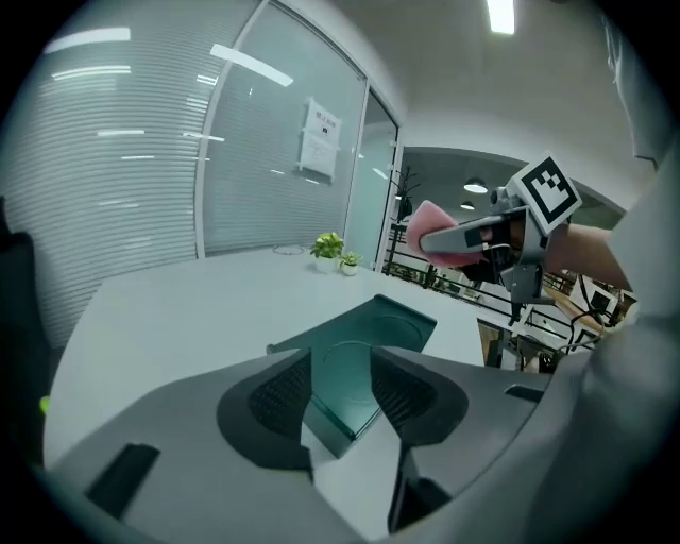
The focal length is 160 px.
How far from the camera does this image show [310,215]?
1027 millimetres

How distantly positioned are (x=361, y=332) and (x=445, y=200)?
4.17 metres

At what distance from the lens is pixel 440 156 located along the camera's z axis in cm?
189.0

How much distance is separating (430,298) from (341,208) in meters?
0.99

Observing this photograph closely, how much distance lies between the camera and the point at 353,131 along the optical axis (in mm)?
1035

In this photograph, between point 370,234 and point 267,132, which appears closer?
point 267,132

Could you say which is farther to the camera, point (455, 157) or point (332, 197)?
point (455, 157)

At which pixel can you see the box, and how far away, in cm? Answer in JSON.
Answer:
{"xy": [388, 324], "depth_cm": 25.0}

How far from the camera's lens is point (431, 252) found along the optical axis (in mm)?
188

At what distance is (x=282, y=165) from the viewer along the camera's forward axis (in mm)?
747

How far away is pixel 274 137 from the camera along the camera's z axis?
0.65 m

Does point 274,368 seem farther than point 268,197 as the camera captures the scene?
No

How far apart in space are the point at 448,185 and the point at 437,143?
64.35 inches

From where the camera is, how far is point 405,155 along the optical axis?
2.19 metres

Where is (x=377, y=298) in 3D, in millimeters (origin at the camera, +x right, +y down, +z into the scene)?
(78, 57, 324)

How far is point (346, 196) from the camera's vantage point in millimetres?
1244

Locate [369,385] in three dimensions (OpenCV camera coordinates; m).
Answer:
(0.031, 0.120, 0.145)

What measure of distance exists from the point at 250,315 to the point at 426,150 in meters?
2.66
